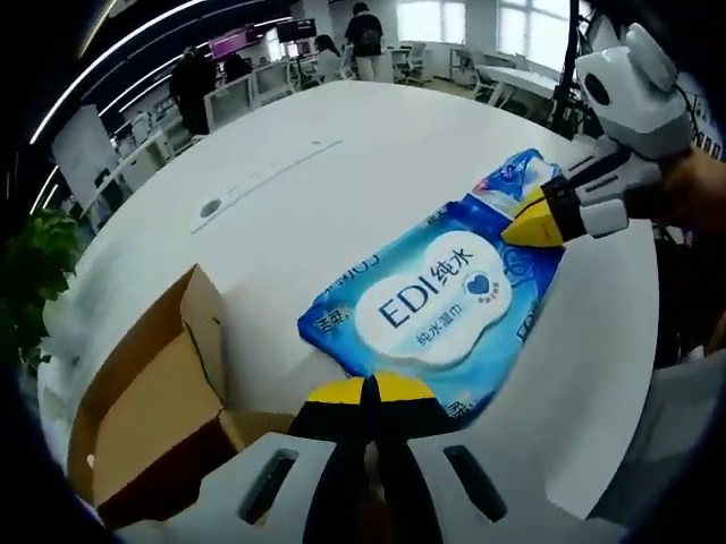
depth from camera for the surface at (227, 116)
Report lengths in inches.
Approx. 51.9 inches.
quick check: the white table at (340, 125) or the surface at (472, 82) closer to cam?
The white table at (340, 125).
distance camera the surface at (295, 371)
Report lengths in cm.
Approx. 16.2 centimeters.
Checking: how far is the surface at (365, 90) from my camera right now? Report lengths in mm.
Approx. 606 millimeters.
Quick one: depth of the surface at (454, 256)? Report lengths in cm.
Approx. 15.9 centimeters.
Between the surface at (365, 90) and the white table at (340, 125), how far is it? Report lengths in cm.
Approx. 33.9 centimeters.
